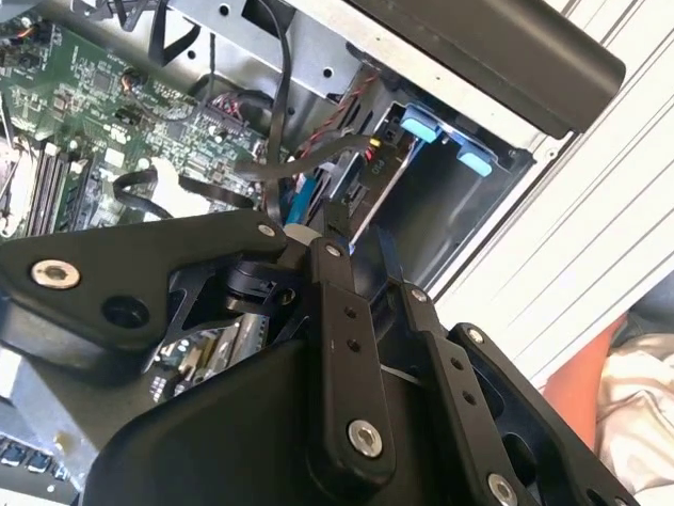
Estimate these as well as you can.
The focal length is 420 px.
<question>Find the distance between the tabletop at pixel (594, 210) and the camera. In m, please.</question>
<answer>The camera is 0.384 meters from the tabletop at pixel (594, 210).</answer>
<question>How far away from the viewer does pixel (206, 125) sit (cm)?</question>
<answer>That's 32.1 centimeters.</answer>
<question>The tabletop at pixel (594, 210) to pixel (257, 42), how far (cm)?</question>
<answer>33.0 centimeters</answer>
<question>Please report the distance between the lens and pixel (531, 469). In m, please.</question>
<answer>Its depth is about 0.090 meters.</answer>
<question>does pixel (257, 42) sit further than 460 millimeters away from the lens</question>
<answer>No</answer>
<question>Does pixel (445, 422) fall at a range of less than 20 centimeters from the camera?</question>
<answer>Yes</answer>
